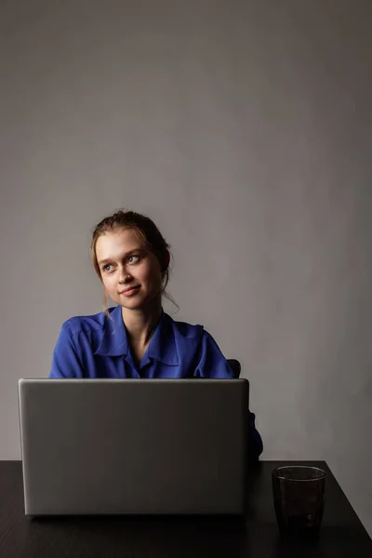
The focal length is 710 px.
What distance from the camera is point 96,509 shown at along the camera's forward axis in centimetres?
119

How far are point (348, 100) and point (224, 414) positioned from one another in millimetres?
2321

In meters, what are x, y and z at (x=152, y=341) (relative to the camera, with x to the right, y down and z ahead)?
(-0.09, 0.17, 1.88)

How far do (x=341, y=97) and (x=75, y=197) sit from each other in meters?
1.27

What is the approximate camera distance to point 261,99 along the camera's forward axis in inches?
125

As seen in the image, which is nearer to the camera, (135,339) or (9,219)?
(135,339)

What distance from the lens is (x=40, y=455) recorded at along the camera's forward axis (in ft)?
3.88

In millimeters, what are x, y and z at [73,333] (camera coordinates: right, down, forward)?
(-301, 146, 1911)

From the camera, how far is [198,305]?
10.5 feet

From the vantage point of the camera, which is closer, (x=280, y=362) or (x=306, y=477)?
(x=306, y=477)

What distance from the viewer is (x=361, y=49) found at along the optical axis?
3.16m

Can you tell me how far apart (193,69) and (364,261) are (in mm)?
1145

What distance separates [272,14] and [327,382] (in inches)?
65.1

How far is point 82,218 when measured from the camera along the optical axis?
3.21 metres

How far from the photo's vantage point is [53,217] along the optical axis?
3.22 metres

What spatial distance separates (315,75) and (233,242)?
82cm

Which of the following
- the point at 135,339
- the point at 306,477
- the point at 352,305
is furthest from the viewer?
the point at 352,305

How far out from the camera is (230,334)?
3189 mm

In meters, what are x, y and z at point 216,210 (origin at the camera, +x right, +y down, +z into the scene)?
(0.13, -0.30, 3.18)

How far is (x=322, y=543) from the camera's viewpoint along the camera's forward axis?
112 centimetres

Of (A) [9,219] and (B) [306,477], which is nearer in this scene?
(B) [306,477]

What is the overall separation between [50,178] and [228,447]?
2279 mm

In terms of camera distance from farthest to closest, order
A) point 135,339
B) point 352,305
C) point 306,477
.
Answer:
1. point 352,305
2. point 135,339
3. point 306,477
